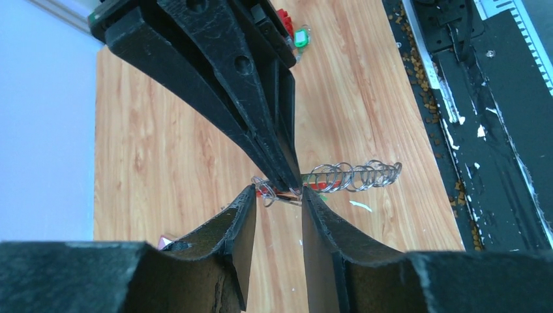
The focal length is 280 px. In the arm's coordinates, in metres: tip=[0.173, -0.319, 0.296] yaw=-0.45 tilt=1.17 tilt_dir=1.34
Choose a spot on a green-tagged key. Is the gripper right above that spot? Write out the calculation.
Green-tagged key: at (300, 38)
Where the gripper would land: (371, 213)
Error right in the image ≈ -0.095 m
Error up in the image ≈ 0.296 m
Image right, in the arm's axes = (cos(yaw), sin(yaw)) = (cos(-0.45), sin(-0.45)) = (0.900, -0.435)
Image up, in the arm's axes = (-sin(yaw), cos(yaw)) = (0.435, 0.900)
Move = error right × image right + error up × image up = -0.095 × (0.900, -0.435) + 0.296 × (0.435, 0.900) = (0.043, 0.308) m
New position = tip + move = (0.173, -0.319) + (0.043, 0.308) = (0.216, -0.011) m
Length of the move = √(0.043² + 0.308²) = 0.311 m
Lined up (within 0.02 m)? 0.311 ≥ 0.02, so no
